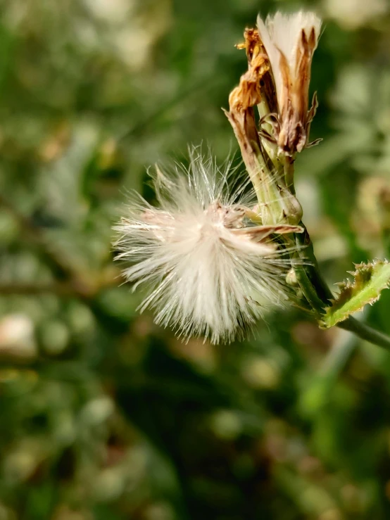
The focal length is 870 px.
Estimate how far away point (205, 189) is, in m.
0.098
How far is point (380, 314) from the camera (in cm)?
11.9
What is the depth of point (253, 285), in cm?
9.2
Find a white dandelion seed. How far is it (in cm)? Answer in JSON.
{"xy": [202, 253], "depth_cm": 9.0}
